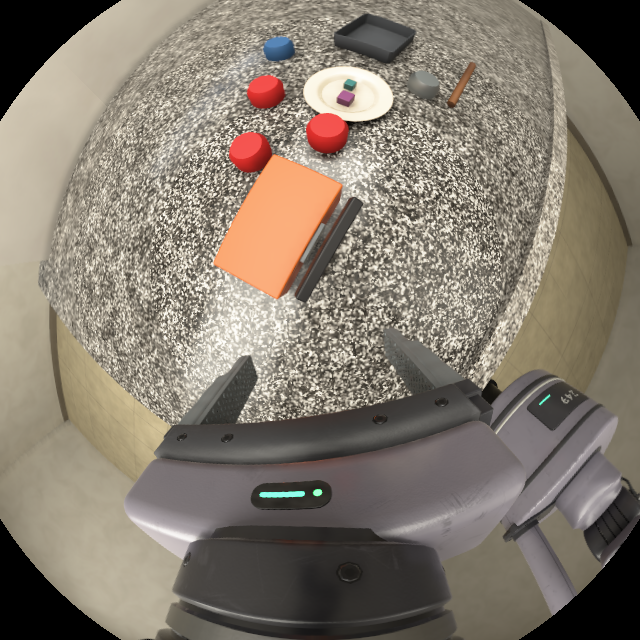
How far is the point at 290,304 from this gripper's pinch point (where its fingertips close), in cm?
20.8

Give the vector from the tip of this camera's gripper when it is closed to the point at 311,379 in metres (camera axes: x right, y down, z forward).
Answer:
(-0.014, 0.080, 0.225)

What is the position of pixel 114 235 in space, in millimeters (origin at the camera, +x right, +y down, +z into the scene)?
(-482, -198, 351)

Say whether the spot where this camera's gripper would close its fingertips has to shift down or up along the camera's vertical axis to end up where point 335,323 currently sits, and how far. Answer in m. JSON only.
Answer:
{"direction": "up", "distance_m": 0.024}

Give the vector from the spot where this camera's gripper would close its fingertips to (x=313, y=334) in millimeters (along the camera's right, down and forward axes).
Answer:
(-10, -5, 205)

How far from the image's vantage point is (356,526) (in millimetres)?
30

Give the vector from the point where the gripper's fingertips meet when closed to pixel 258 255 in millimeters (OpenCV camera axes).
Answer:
(-80, -115, 102)

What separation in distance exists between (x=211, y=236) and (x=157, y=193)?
0.599 ft

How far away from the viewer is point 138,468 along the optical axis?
6.217 ft

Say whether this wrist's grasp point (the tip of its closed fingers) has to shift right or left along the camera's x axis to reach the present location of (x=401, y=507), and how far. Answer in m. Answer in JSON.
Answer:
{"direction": "right", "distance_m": 0.018}

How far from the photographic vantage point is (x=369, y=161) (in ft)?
1.044

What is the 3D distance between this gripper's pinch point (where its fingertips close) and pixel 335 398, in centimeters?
26.4

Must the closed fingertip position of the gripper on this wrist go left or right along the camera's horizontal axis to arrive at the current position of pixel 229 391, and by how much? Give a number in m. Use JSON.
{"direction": "left", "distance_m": 0.056}

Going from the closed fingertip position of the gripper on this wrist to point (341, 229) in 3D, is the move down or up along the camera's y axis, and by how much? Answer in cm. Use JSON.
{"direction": "up", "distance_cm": 13.2}

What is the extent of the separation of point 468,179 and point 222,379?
0.501m

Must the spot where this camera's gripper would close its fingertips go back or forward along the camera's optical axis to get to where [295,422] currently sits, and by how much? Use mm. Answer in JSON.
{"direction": "back", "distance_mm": 114}

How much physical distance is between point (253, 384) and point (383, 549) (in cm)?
16.4

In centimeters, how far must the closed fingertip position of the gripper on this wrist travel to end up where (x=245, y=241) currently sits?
19.4

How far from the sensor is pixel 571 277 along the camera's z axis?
47.39 inches

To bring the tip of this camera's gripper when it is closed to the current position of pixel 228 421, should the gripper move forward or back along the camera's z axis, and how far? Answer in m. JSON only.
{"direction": "back", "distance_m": 0.065}
